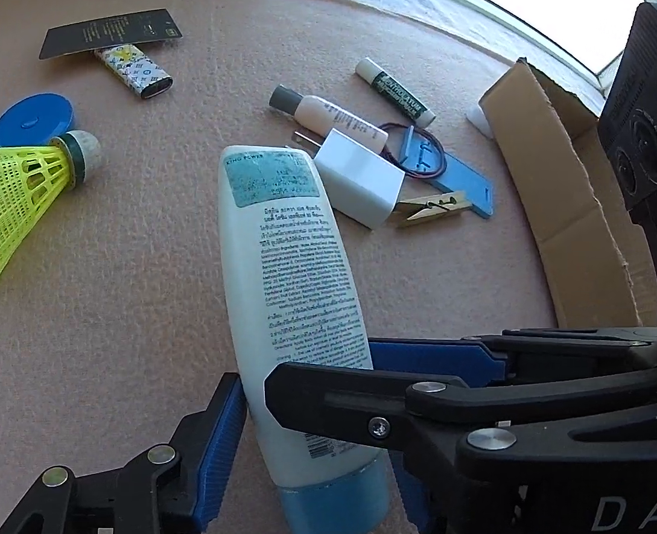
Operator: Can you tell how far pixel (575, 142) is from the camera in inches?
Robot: Pixel (575, 142) appears at a camera distance of 12.9 inches.
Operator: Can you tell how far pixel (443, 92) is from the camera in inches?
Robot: Pixel (443, 92) appears at a camera distance of 11.6 inches.
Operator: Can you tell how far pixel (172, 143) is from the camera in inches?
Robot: Pixel (172, 143) appears at a camera distance of 6.9 inches.
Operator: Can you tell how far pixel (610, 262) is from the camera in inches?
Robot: Pixel (610, 262) appears at a camera distance of 7.0 inches.
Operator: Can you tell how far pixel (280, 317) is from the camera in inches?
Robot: Pixel (280, 317) appears at a camera distance of 4.2 inches.
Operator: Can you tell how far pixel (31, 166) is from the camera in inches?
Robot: Pixel (31, 166) appears at a camera distance of 4.3 inches.
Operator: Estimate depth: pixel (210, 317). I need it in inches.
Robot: The distance between the lens and pixel (210, 317) is 5.9 inches.
